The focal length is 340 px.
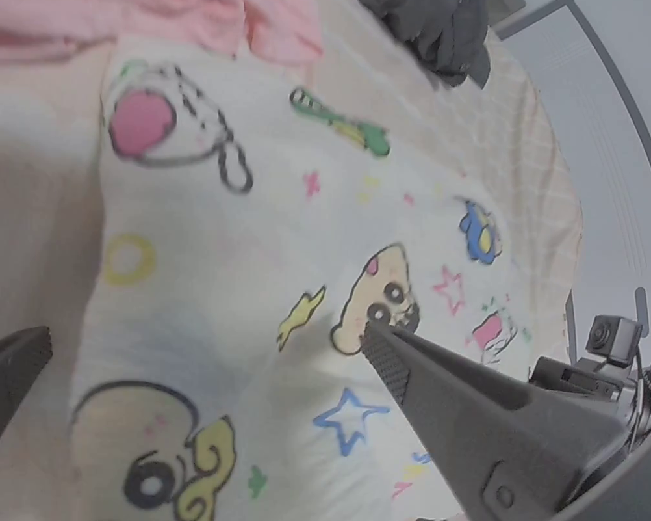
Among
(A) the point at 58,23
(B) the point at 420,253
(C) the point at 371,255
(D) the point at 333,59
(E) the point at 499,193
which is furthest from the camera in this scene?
(E) the point at 499,193

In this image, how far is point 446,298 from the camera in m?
0.175

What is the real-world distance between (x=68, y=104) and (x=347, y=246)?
0.108m

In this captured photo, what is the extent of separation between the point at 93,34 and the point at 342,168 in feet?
0.330

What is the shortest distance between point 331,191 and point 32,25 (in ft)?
0.368

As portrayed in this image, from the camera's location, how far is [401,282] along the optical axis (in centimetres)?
14.8

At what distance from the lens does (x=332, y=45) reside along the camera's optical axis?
21.9cm

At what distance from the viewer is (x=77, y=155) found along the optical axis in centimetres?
8.1

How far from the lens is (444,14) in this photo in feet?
0.978

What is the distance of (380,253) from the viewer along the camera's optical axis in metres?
0.137

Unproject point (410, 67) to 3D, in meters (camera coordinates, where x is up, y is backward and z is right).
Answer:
(0.204, -0.344, 0.106)

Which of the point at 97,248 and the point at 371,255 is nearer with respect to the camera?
the point at 97,248

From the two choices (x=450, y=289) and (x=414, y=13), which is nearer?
(x=450, y=289)

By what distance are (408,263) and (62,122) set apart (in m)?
0.145

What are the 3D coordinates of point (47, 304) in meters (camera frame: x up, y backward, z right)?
(-0.017, -0.074, -0.075)

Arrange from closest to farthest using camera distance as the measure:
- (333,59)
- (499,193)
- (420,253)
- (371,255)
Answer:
1. (371,255)
2. (420,253)
3. (333,59)
4. (499,193)

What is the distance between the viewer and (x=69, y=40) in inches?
2.80

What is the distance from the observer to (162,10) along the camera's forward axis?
3.76 inches

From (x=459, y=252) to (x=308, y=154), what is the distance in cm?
11.5

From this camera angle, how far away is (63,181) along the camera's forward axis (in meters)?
0.078

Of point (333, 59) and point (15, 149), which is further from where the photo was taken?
point (333, 59)

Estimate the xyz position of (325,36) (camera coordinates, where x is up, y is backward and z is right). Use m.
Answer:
(0.159, -0.214, 0.009)

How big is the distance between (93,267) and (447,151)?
0.360 m
